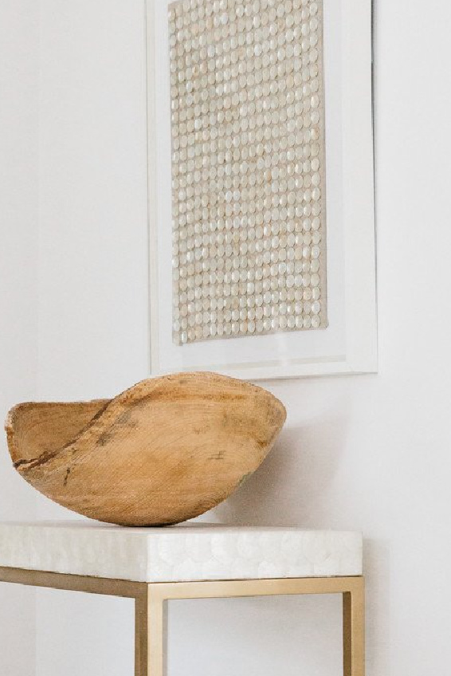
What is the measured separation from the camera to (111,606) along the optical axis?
8.90ft

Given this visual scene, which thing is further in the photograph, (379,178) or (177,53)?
(177,53)

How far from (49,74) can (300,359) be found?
115 centimetres

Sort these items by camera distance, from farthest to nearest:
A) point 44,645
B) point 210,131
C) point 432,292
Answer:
point 44,645, point 210,131, point 432,292

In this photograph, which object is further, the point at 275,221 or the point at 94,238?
the point at 94,238

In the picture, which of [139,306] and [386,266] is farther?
[139,306]

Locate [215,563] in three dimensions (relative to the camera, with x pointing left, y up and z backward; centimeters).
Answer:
(1, -31, -187)

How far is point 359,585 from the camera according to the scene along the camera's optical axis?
6.55 feet

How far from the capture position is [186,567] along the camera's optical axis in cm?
185

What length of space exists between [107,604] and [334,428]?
31.4 inches

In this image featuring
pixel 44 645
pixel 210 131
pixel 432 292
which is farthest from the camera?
pixel 44 645

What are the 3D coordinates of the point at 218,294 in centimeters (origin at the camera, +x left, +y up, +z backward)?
(1, 8, -240)

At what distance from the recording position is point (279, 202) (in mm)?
2255

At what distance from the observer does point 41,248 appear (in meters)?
3.04

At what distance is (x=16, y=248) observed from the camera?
3.01m

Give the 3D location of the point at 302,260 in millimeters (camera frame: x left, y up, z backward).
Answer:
(-123, 124, -2200)

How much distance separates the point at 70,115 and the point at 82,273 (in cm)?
35

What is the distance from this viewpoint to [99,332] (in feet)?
9.21

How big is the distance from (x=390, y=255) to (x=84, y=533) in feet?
2.04

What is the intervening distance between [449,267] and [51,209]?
1.26 m

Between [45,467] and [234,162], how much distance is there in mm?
655

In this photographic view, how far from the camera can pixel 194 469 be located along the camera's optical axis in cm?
204

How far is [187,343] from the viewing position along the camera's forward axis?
248 cm
